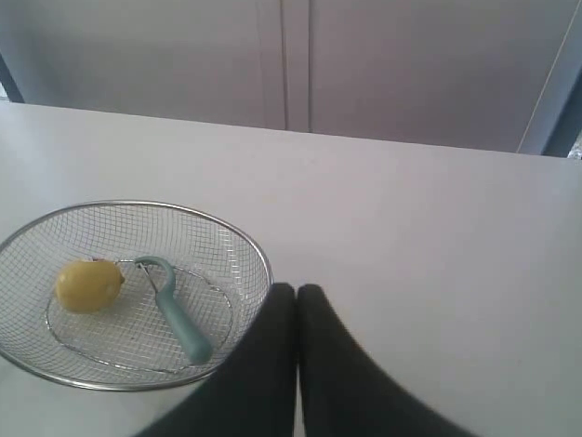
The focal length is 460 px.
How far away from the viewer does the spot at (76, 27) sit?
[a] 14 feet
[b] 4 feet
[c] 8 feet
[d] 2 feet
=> b
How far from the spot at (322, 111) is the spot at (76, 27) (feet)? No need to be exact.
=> 2 feet
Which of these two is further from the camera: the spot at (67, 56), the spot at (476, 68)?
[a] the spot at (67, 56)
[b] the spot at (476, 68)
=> a
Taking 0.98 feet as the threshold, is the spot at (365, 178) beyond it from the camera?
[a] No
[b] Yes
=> b
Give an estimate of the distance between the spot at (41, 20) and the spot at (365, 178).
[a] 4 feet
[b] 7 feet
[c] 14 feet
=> a
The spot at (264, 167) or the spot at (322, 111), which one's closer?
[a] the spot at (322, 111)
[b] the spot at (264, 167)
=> b
